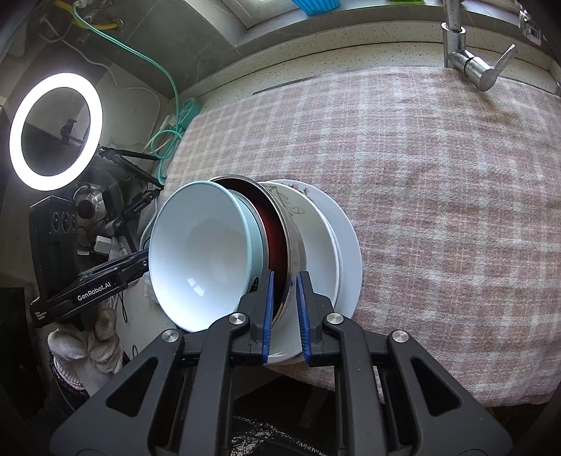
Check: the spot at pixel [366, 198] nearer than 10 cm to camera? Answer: No
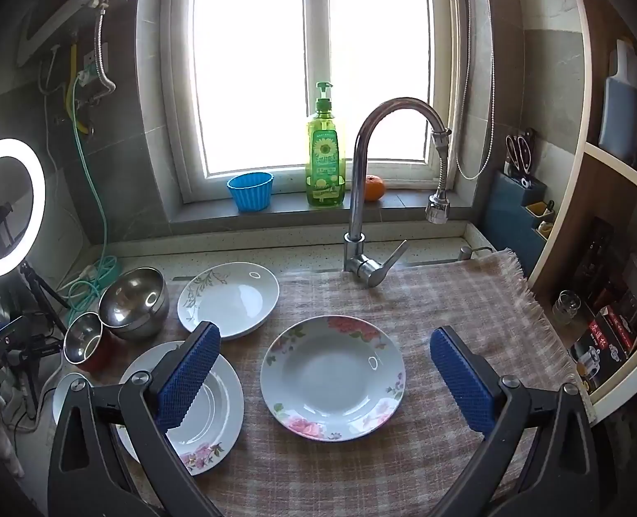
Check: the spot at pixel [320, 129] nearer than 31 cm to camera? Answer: No
